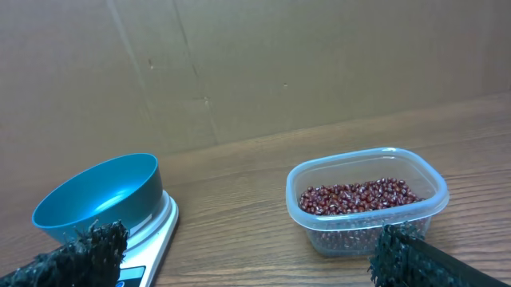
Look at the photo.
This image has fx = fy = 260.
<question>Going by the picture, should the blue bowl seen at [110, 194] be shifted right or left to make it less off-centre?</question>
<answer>right</answer>
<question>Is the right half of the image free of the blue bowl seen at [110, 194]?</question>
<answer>yes</answer>
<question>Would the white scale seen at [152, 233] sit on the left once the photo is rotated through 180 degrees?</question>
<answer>no</answer>
